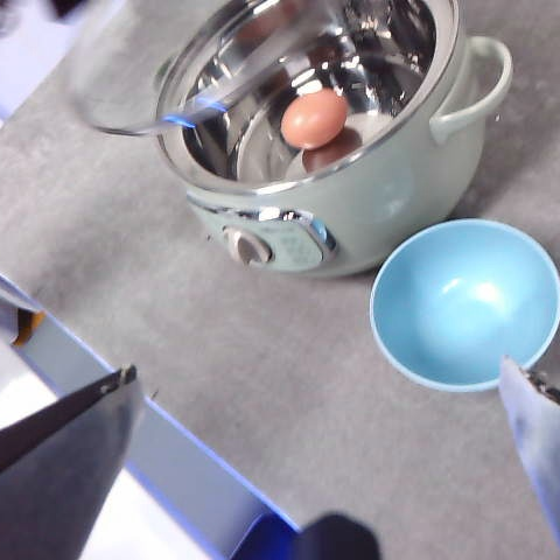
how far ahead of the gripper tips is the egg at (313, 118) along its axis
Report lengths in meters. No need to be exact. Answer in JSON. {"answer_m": 0.32}
